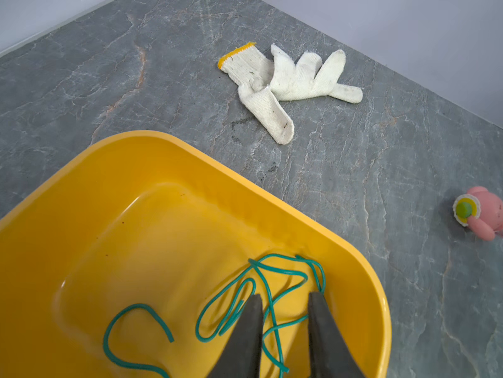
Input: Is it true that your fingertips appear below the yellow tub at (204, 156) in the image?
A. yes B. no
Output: A. yes
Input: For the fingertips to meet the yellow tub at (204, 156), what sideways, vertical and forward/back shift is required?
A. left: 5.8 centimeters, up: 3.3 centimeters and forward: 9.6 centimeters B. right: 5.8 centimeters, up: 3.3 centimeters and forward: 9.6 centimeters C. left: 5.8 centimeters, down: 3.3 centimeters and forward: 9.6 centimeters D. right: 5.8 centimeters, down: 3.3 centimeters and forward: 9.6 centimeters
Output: A. left: 5.8 centimeters, up: 3.3 centimeters and forward: 9.6 centimeters
